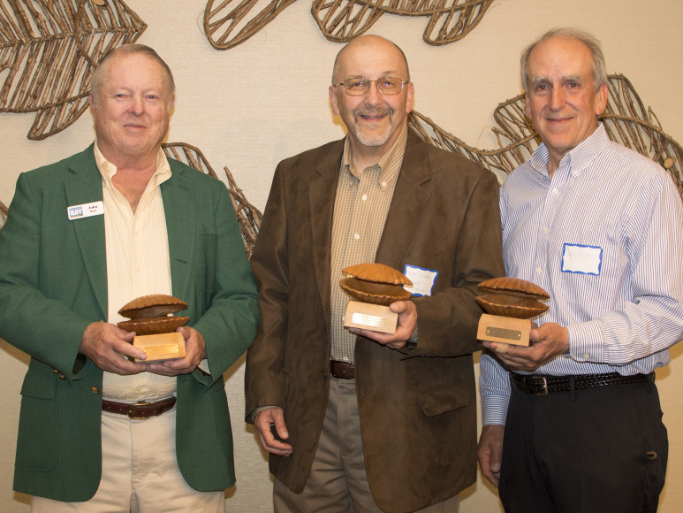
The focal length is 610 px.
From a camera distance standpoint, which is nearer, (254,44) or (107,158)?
(107,158)

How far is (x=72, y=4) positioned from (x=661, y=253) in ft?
9.95

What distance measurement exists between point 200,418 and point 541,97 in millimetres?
1798

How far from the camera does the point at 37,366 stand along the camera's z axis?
2.24 metres

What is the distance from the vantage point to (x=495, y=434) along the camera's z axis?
256 cm

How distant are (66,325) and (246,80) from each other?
179 cm

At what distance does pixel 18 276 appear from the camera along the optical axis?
2187 mm

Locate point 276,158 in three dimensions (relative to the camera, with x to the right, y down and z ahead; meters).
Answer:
(-0.36, -0.54, 3.39)

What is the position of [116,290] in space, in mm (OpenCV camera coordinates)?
(-817, 123, 2228)

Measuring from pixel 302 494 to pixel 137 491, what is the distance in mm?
602

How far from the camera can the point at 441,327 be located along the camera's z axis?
6.91 feet

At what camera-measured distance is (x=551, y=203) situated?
238 centimetres

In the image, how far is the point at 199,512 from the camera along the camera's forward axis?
228cm

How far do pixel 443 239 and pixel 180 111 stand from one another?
178 centimetres

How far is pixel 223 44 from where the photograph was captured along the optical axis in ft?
10.7

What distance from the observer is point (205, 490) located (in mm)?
2242

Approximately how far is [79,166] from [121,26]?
4.11 feet

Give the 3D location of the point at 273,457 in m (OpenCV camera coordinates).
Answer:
(-0.27, 0.78, 2.40)

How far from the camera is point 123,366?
6.58 ft

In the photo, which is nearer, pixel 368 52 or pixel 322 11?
pixel 368 52
